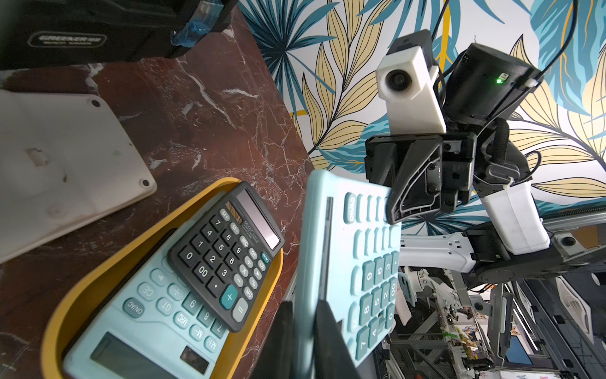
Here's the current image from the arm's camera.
Q1. Estimate how far from the lens the white calculator at (144,316) is. Give it in cm. Format: JSON
A1. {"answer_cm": 18.4}

Q2. Tell me the distance between the camera and the point at (153,276). Give it in cm. Format: JSON
A2. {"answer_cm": 19.7}

Q3. From this vantage point, how far off is the point at (252,43), in cm? Format: JSON
A3. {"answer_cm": 60.0}

Q4. Could you estimate how far the point at (195,296) is from the camera, in cm? Format: JSON
A4. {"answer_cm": 21.6}

Q5. Where along the depth axis is the point at (120,276), counting from the camera, in cm? Format: JSON
A5. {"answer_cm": 19.8}

Q6. Tell me: the point at (130,69) or the point at (458,190), which is nearer the camera? Format: JSON
A6. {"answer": "point at (458,190)"}

Q7. Report the depth value at the point at (327,33). Give it in cm. Format: JSON
A7. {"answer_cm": 60.9}

Q8. What's the length of the vector from the point at (327,33) to the point at (130,69), in cm? Format: JSON
A8. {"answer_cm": 51.6}

